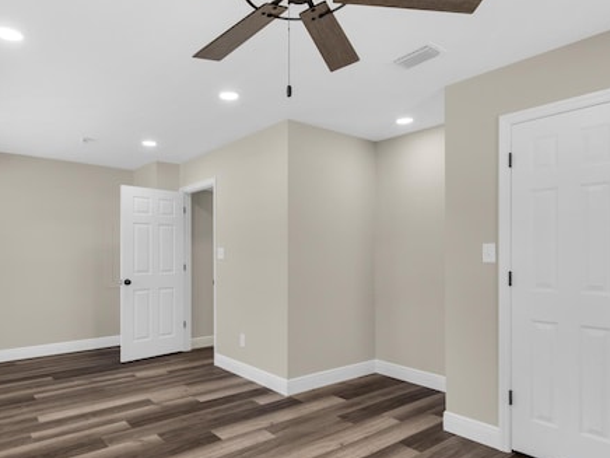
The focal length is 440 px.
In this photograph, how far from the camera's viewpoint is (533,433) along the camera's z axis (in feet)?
9.29

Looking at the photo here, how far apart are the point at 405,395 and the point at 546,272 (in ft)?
6.06

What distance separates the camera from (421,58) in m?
2.86

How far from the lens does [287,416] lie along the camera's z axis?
3.48 meters

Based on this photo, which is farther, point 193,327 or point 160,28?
point 193,327

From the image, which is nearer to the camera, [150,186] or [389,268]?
[389,268]

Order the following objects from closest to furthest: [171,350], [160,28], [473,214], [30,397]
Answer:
[160,28] < [473,214] < [30,397] < [171,350]

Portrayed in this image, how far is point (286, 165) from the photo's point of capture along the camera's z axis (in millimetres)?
4081

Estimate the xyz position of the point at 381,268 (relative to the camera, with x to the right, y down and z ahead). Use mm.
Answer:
(802, 423, 4743)

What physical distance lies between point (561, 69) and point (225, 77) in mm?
2140

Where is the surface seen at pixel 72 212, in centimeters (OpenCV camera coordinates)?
(-313, -22, 570)

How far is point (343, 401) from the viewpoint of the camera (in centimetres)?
385

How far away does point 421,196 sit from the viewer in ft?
14.6

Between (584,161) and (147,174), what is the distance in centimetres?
500

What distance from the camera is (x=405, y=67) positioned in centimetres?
301

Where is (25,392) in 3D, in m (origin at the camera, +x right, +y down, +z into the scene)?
(-2.65, 1.55, 3.97)

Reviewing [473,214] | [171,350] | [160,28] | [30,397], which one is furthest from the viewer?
[171,350]

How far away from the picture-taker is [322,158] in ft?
14.3

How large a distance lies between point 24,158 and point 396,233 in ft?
15.2

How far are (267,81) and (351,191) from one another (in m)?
1.75

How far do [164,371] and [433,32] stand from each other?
4.13m

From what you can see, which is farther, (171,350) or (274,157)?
(171,350)

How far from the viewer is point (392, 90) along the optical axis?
3407mm
